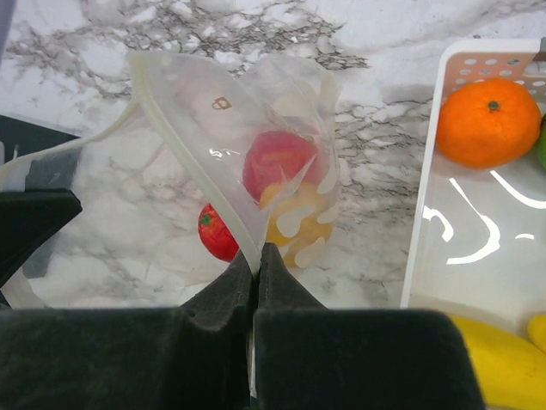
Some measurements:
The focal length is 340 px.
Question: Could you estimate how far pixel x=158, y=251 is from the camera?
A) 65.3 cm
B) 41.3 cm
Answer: B) 41.3 cm

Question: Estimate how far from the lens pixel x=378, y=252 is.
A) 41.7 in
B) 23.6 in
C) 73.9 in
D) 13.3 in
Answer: D) 13.3 in

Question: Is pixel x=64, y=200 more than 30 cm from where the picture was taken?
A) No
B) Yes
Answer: A) No

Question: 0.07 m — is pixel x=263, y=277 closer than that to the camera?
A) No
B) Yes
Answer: A) No

